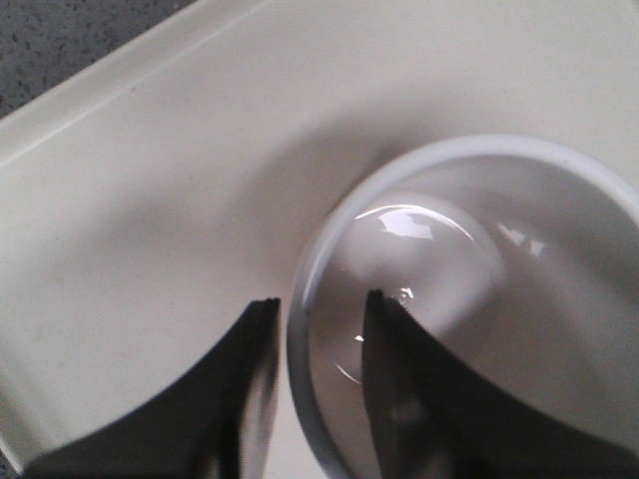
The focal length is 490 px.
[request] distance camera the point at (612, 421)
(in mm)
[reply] about 136 mm
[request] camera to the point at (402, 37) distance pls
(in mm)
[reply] about 197 mm
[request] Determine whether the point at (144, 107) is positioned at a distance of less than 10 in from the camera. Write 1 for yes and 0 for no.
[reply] 1
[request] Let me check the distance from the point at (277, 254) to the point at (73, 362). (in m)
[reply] about 0.084 m
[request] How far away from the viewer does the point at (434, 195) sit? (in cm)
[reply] about 18.3 cm
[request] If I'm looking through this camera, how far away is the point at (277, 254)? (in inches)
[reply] about 7.5 in
